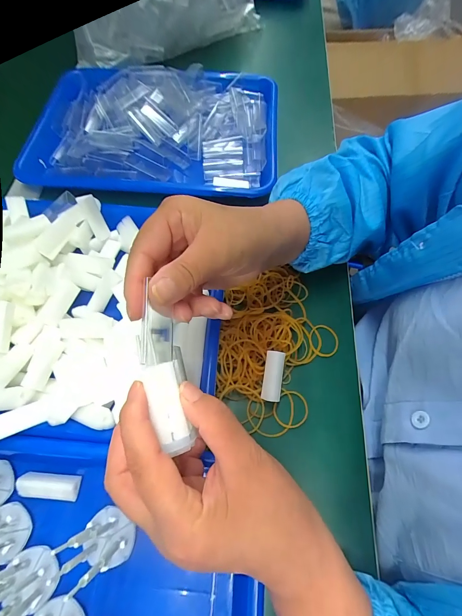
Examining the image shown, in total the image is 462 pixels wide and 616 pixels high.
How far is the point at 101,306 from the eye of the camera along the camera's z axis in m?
0.321

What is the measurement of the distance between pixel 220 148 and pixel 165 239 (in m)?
0.271

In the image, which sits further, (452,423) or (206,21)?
(206,21)

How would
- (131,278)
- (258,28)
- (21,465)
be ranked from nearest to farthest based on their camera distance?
(131,278), (21,465), (258,28)

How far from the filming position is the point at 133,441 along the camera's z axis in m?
0.159

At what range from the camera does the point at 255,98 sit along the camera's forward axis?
18.64 inches

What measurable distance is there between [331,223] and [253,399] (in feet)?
0.584

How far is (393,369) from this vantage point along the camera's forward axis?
247 mm

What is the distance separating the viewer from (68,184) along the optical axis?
1.284 ft

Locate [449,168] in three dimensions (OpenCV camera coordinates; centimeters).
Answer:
(17.4, -11.1, 24.4)

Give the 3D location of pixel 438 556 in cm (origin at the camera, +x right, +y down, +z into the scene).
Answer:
(12.4, 14.8, 18.2)

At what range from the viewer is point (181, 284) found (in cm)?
18.5

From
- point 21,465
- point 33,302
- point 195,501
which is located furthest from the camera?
point 33,302

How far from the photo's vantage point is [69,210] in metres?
0.322

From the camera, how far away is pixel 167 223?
200 millimetres

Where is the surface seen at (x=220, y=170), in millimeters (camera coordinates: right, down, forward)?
(-15, -187, 418)

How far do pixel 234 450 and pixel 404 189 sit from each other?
26.8cm

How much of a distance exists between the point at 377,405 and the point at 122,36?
63.8cm

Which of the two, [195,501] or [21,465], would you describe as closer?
[195,501]

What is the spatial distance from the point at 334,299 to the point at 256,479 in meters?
0.228

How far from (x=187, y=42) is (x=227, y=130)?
10.61 inches

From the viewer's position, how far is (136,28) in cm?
50.7

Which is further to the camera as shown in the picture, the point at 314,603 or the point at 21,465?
the point at 21,465
